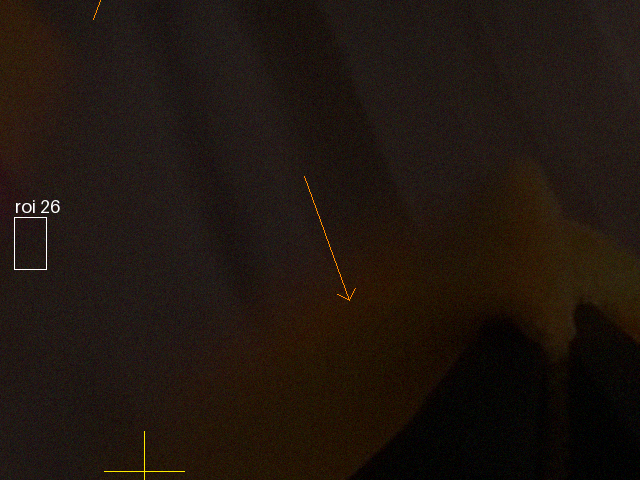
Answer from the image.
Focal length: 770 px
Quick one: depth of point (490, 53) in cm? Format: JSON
{"estimate_cm": 39.4}
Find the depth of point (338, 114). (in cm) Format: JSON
{"estimate_cm": 38.9}
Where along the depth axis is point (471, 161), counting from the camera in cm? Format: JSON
{"estimate_cm": 37.9}
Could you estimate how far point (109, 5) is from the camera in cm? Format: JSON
{"estimate_cm": 41.2}
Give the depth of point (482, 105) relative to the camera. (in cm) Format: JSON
{"estimate_cm": 38.7}
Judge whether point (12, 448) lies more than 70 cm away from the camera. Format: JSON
{"estimate": false}
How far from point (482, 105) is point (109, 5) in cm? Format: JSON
{"estimate_cm": 19.6}
